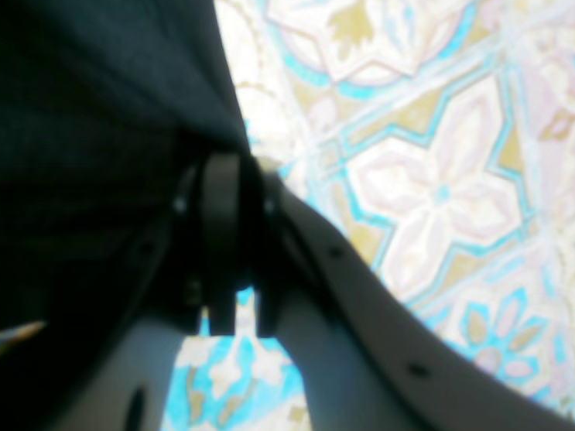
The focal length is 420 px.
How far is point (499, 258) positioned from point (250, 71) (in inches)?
5.24

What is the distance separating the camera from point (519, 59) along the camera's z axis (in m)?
0.17

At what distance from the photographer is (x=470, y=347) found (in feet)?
0.66

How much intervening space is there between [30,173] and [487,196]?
0.17 meters

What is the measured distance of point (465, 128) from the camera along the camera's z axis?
168 millimetres

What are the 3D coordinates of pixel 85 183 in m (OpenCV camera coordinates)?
(-0.058, -0.009, 0.115)

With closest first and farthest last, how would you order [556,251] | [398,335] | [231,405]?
[398,335] → [231,405] → [556,251]

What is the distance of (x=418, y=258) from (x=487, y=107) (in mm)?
62

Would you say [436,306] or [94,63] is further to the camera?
[436,306]

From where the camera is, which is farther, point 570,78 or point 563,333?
point 563,333

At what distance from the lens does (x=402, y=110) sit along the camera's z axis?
6.15 inches

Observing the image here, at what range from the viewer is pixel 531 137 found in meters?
0.18

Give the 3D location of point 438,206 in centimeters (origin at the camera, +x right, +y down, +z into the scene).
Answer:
(5.7, -0.3, 17.3)

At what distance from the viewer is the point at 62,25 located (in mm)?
101

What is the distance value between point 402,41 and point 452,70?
23 millimetres

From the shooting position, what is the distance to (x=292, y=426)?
0.18m

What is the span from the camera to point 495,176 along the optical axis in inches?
7.06

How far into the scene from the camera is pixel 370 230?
6.49 inches

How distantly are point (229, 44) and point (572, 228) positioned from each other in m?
0.17

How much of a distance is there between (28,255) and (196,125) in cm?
6.2

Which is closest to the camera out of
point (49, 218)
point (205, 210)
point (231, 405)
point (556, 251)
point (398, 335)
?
point (398, 335)

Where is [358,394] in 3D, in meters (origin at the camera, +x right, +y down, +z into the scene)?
(0.010, 0.026, 0.064)
